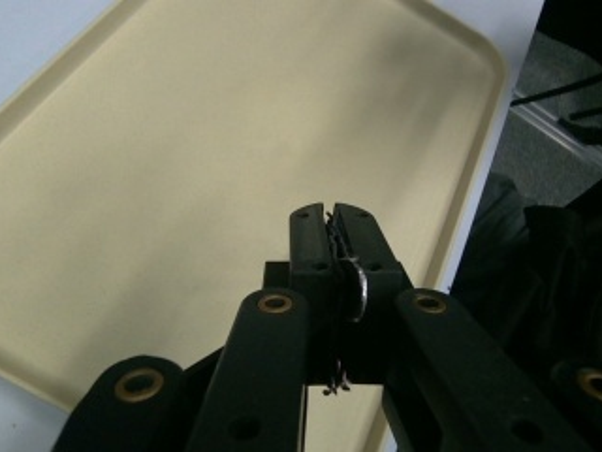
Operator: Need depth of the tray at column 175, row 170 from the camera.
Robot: 24.4 cm
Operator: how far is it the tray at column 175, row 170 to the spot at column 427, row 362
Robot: 21.3 cm
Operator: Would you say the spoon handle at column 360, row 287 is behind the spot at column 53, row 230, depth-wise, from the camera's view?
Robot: no
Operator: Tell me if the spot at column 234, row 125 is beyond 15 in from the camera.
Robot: no
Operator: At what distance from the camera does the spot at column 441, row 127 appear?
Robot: 31.6 cm
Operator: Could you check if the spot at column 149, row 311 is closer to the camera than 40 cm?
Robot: yes
